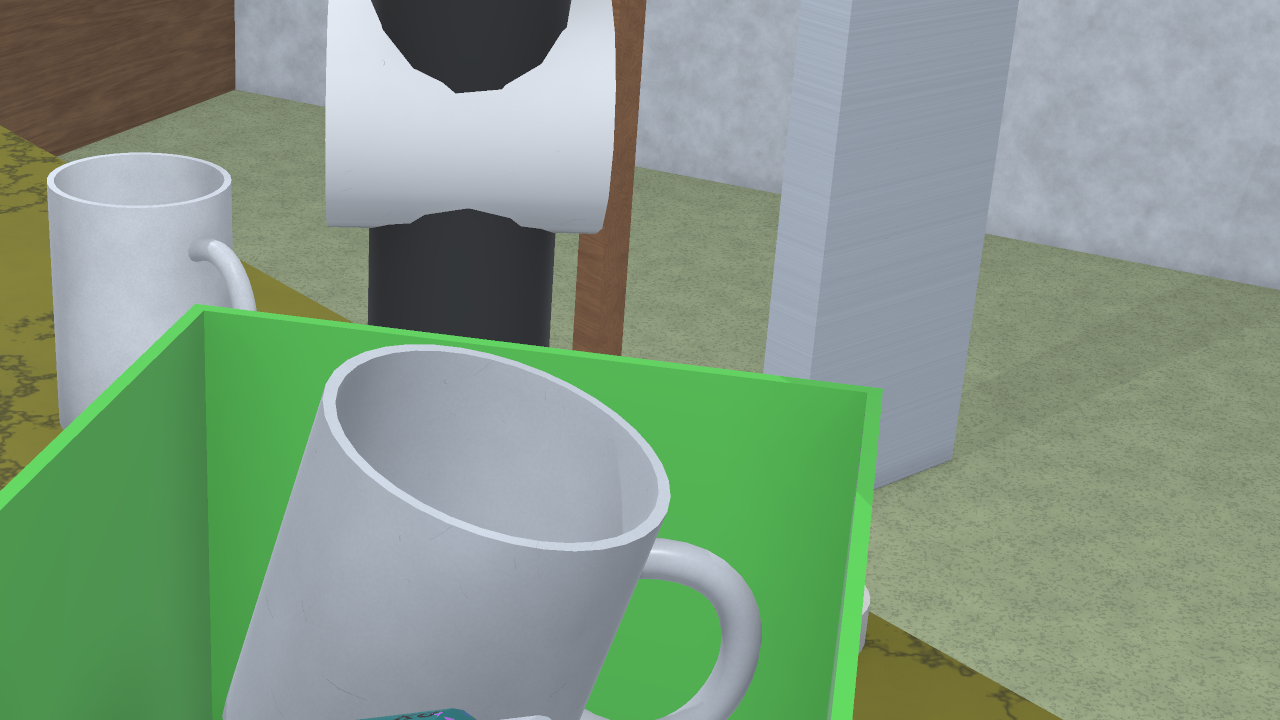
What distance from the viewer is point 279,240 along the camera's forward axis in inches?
147.46

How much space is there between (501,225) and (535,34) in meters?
0.074

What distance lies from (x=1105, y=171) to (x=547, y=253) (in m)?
3.381

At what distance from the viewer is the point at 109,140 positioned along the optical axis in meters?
4.261

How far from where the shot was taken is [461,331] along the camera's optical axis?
2.326ft

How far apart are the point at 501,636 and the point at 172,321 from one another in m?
0.443

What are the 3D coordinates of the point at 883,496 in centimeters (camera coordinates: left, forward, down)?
(-36.6, 289.9, 20.5)

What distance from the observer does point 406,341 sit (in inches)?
21.66

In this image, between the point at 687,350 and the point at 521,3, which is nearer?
the point at 521,3

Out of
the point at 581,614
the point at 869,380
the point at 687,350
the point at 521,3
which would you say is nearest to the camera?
the point at 581,614

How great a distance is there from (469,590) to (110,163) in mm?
509

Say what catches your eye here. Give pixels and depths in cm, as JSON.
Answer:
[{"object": "mug", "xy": [456, 589], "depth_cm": 42.0}]

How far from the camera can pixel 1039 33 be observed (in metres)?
3.897

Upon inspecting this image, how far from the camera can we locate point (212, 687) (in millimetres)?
606

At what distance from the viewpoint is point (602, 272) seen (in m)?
2.562

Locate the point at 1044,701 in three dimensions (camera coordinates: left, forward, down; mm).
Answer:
(-504, 2402, 426)

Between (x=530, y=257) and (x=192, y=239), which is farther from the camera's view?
(x=192, y=239)

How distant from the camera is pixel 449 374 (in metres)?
0.486
